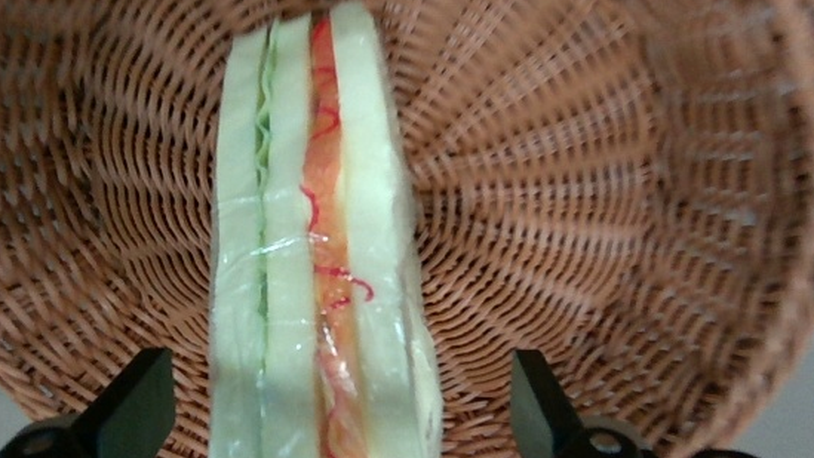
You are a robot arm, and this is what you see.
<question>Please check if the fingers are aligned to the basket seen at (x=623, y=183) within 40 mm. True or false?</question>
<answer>false</answer>
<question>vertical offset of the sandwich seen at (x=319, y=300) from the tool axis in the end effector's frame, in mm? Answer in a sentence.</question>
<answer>In the eye-in-hand camera, the up/down gap between the gripper's aim and the sandwich seen at (x=319, y=300) is 25 mm up.</answer>
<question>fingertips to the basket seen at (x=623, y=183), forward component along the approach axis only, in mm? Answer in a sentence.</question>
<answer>Along the gripper's pointing direction, the basket seen at (x=623, y=183) lies ahead of the fingertips by 49 mm.</answer>
